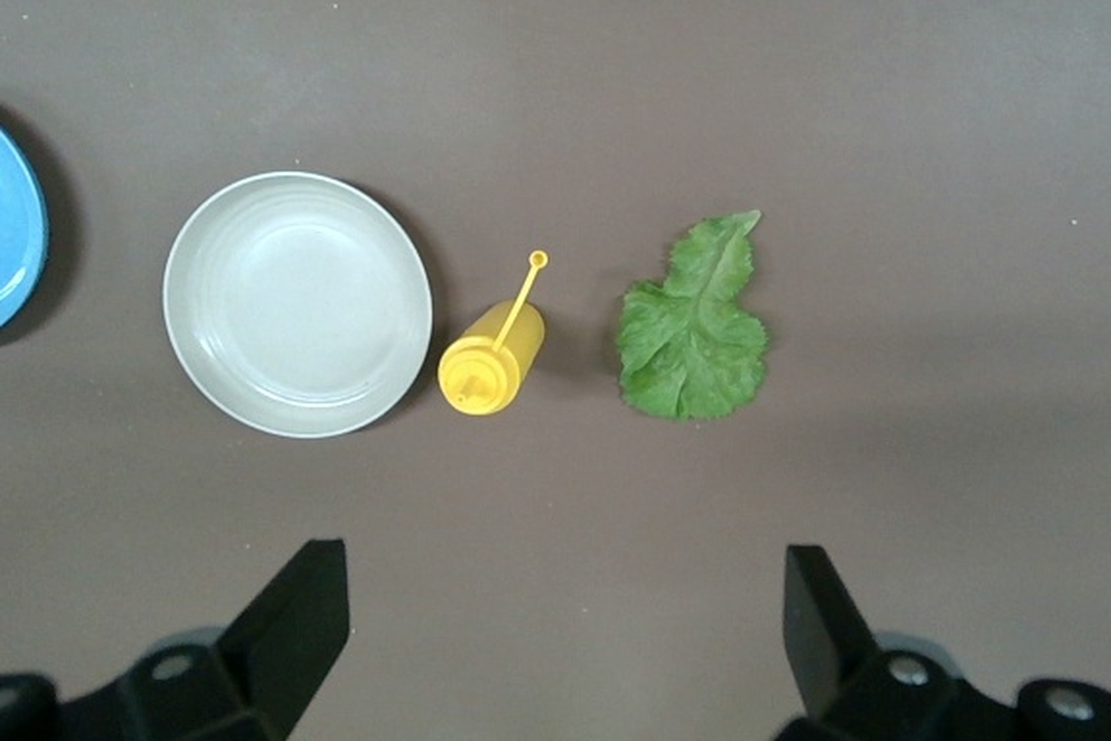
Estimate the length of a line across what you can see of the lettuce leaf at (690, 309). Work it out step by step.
True size ~ 14.2 cm
Endpoints: (687, 233), (696, 418)
Apparent size = sqrt((696 - 687)**2 + (418 - 233)**2) = 185 px
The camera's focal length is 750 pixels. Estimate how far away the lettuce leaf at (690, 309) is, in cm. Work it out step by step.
Distance from the camera = focal length * true size / apparent size = 750 * 14.2 / 185 = 57.6 cm
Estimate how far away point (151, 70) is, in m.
0.544
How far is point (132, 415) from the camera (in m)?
0.585
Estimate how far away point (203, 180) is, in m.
0.556
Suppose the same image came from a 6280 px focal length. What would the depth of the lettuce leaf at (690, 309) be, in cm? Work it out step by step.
Distance from the camera = focal length * true size / apparent size = 6280 * 14.2 / 185 = 482.0 cm
